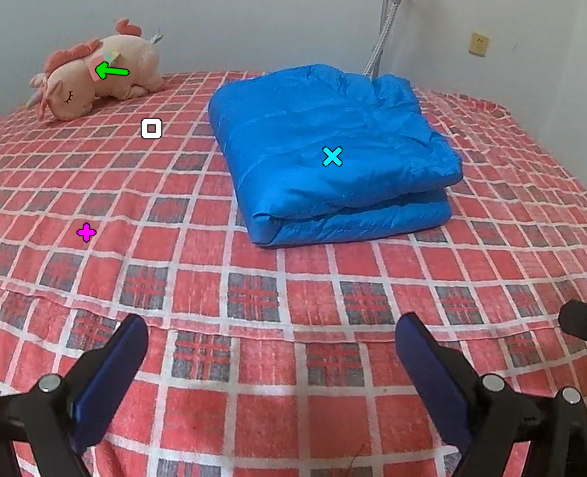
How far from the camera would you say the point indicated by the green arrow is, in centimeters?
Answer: 47.6 centimetres
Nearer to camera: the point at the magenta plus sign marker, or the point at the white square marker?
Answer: the point at the magenta plus sign marker
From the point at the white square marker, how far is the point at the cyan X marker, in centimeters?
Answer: 35.2 centimetres
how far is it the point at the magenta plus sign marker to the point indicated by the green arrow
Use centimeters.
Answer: 41.3 centimetres
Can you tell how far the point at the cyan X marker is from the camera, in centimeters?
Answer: 26.9 centimetres
